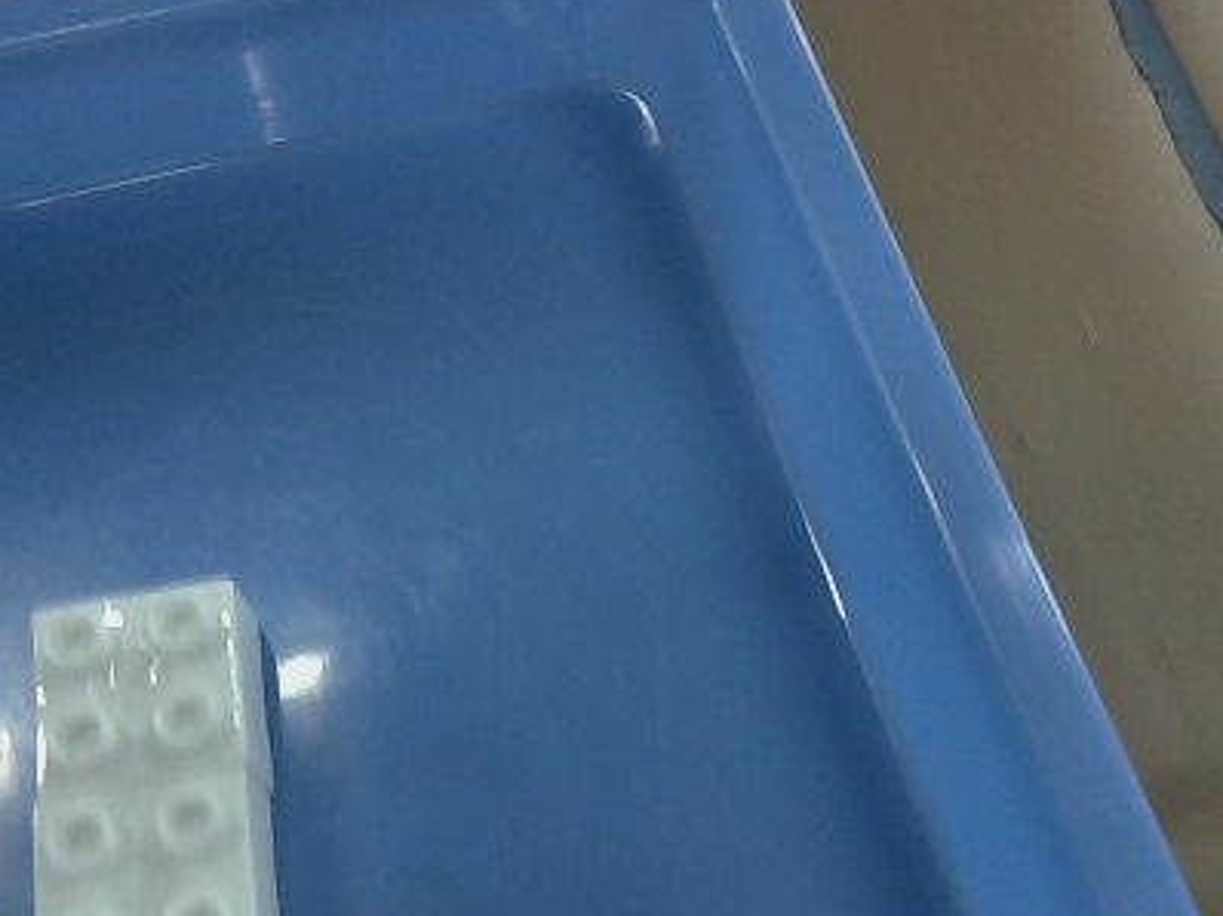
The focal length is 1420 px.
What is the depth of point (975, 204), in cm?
29.2
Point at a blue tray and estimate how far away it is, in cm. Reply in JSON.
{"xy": [422, 278], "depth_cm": 27.9}
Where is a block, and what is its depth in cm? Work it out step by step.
Location: (155, 760)
Edges: (34, 808), (267, 794)
Size in the image = √((267 - 34)² + (808 - 794)²) = 233 px
Actual size ≈ 3.4 cm
Depth = focal length · actual size / size in the image = 1420 · 3.4 / 233 = 20.7 cm
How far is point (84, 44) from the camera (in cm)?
26.5
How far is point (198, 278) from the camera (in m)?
0.277
